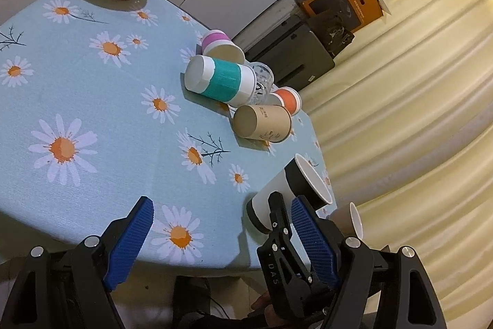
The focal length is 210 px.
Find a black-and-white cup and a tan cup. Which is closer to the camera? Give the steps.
Black-and-white cup: at (298, 178), depth ≈ 21.6 cm
Tan cup: at (260, 122), depth ≈ 31.2 cm
Comparison: 21.6 < 31.2
Closer: black-and-white cup
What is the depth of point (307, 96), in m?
1.32
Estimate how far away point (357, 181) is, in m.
0.89
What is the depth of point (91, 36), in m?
0.21
